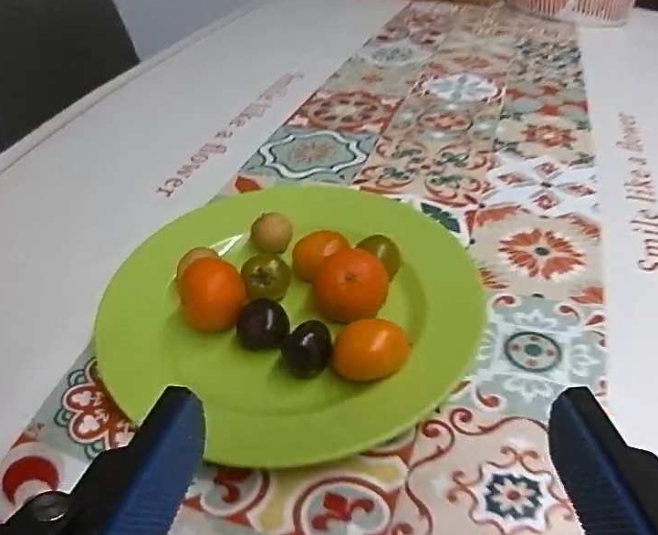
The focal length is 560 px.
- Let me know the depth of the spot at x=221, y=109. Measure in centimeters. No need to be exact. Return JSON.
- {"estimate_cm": 57}
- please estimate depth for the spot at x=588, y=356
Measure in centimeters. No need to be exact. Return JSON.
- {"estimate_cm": 29}
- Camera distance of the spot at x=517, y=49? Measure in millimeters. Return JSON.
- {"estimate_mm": 687}
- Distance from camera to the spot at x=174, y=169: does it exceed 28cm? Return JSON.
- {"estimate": true}
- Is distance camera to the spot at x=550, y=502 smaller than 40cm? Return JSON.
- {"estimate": true}
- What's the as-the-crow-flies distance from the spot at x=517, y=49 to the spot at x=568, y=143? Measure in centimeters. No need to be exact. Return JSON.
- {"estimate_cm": 28}
